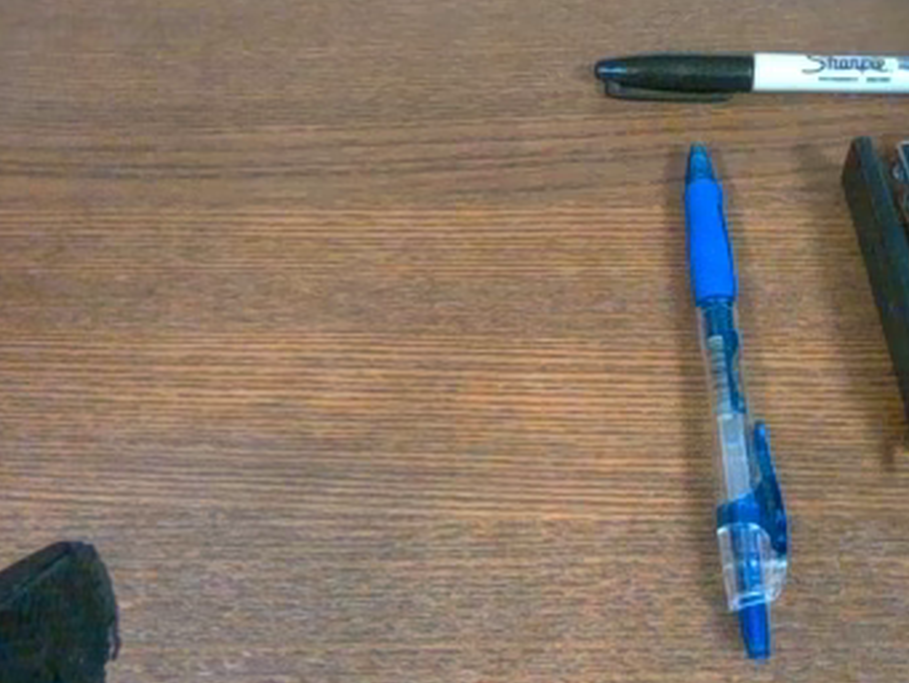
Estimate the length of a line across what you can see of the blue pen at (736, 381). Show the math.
Actual span ~ 12.8 cm
Opposite edges: (716, 180), (765, 658)
Span in pixels = sqrt((765 - 716)**2 + (658 - 180)**2) = 481 px
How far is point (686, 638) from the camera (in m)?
0.19
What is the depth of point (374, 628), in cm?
19.7
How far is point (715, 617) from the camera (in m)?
0.20
